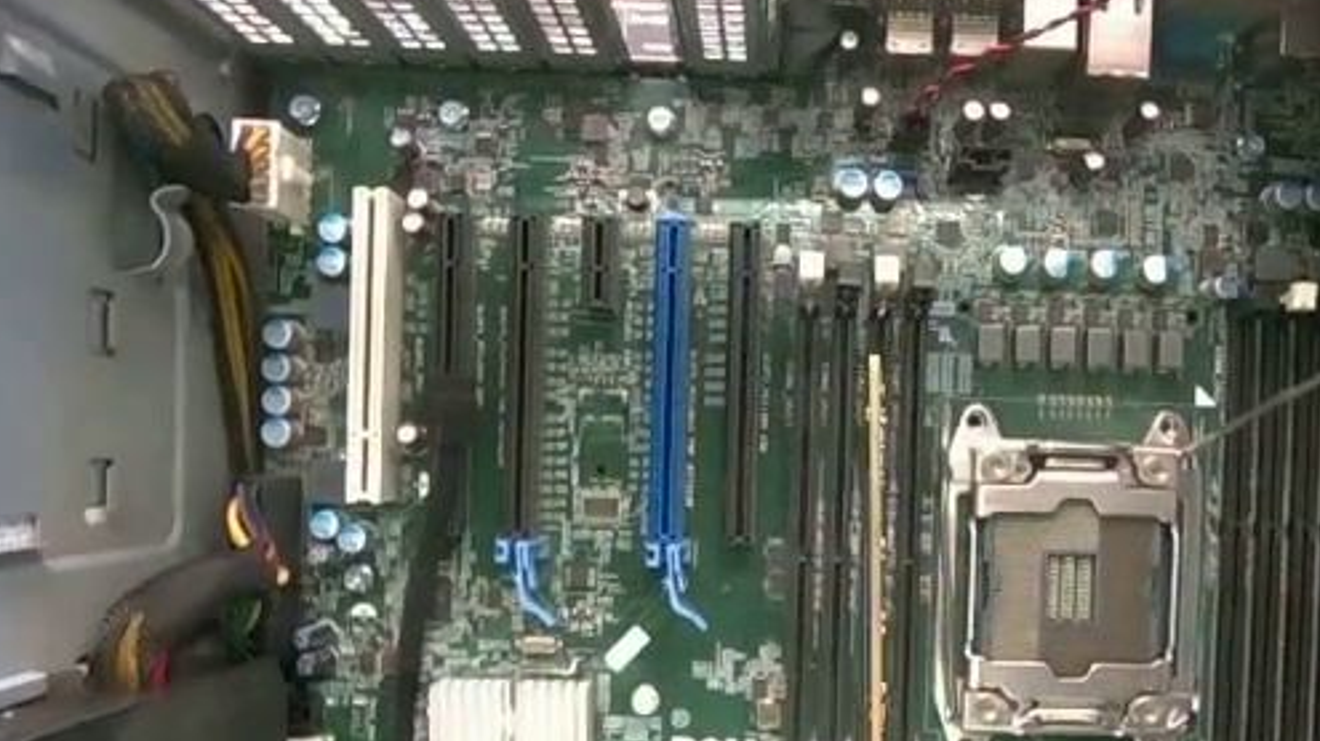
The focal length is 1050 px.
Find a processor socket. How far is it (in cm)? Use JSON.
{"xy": [1068, 537], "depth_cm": 30.3}
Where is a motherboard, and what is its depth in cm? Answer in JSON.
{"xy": [932, 454], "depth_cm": 30.3}
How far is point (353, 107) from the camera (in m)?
0.297
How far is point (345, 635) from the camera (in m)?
0.300
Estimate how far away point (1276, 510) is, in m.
0.306
